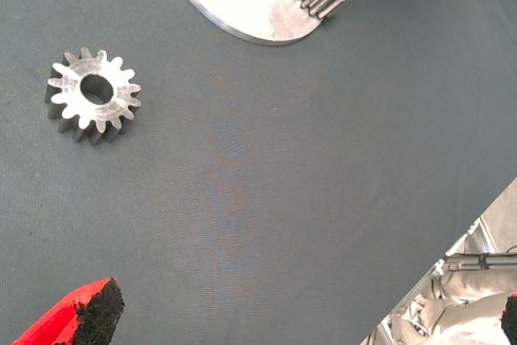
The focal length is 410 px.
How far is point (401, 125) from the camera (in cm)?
34.5
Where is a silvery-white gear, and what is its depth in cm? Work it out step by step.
Position in the image: (97, 90)
Opposite edges: (80, 53), (108, 131)
Span in the image = sqrt((108 - 80)**2 + (131 - 53)**2) = 83 px
True span ~ 3.9 cm
Depth = focal length * true span / span in the image = 410 * 3.9 / 83 = 19.3 cm
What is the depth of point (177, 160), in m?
0.24
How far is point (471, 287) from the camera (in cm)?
148.3
